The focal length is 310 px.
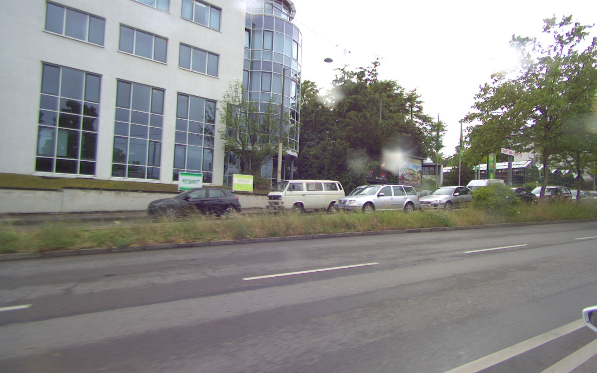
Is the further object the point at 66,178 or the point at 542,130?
the point at 542,130

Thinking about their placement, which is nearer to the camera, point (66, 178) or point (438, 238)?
point (438, 238)

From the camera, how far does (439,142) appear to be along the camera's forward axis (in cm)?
3293

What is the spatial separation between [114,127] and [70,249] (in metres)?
14.8

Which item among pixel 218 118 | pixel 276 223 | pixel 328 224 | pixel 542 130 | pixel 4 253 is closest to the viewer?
pixel 4 253

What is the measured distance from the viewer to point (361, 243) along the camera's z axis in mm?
8802

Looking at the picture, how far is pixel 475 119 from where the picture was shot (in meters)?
18.7

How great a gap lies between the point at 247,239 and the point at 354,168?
54.3ft

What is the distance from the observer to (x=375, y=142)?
26.1 m

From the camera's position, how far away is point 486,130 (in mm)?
17542

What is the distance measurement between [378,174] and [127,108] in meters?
20.0

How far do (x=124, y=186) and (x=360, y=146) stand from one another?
1789 centimetres

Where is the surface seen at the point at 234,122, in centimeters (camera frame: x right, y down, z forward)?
(-487, -471, 2254)

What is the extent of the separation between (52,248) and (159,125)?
15060 mm

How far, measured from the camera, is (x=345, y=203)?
1324 cm

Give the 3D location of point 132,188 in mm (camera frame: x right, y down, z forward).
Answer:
(-9226, -29, 16751)

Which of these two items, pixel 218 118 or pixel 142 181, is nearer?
pixel 142 181

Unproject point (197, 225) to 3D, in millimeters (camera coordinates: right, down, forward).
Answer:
(-3066, 1050, 9062)

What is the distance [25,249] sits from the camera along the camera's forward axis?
22.3ft

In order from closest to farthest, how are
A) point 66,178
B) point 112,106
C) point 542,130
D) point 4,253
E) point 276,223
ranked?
point 4,253, point 276,223, point 66,178, point 542,130, point 112,106

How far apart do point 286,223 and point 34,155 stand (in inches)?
638

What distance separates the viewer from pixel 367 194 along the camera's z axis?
44.1ft

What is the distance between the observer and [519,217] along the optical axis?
1588cm
